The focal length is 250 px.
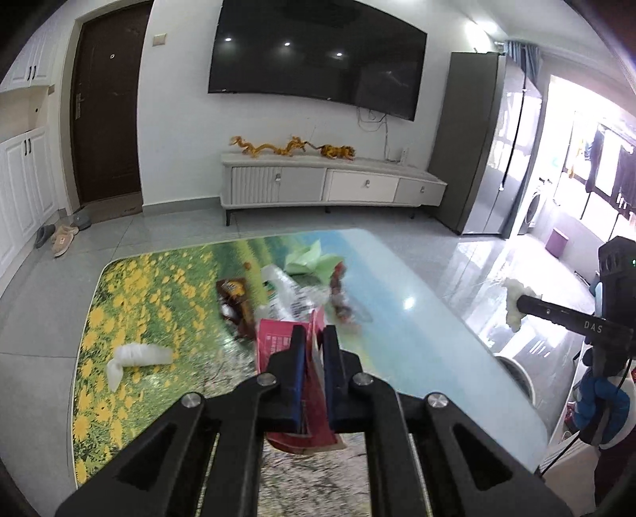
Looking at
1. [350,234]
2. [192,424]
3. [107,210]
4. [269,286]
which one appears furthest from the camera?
[107,210]

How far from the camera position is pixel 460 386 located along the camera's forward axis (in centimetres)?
25.5

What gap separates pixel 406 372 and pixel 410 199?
1.857 metres

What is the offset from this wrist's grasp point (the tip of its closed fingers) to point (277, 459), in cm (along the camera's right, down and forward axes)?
(-3.5, 14.6, 4.5)

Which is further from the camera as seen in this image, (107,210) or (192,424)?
(107,210)

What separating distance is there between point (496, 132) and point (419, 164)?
851mm

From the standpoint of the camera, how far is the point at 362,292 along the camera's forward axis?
0.390 meters

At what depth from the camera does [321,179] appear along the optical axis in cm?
149.6

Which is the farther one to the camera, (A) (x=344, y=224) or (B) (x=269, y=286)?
(A) (x=344, y=224)

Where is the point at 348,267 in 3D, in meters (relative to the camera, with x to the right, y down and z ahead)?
(0.061, -0.001, 0.439)

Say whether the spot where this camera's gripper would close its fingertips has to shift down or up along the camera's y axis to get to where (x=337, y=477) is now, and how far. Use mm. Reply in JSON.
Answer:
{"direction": "down", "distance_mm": 162}

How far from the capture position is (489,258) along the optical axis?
5.537 feet

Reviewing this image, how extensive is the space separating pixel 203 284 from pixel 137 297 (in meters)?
0.114

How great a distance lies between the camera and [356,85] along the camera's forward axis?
53.39 inches

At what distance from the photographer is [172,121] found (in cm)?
115.0

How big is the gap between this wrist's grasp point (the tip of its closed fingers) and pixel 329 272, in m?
0.262

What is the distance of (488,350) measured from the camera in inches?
12.16

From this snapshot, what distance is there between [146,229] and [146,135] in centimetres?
63.7

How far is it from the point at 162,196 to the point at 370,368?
1734 mm

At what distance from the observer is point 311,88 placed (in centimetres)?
129.4

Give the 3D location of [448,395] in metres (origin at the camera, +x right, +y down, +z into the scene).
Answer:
(0.170, 0.161, 0.245)

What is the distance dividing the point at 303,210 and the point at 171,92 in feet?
4.241

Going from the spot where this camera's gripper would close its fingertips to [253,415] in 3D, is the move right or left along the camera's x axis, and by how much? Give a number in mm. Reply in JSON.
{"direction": "left", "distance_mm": 16}

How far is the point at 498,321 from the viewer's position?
1.065m

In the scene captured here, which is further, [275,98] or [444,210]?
[444,210]

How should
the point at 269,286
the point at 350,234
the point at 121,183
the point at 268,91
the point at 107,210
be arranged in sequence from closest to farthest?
1. the point at 269,286
2. the point at 350,234
3. the point at 268,91
4. the point at 107,210
5. the point at 121,183

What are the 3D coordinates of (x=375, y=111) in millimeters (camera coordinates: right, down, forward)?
(471, -1222, 1582)
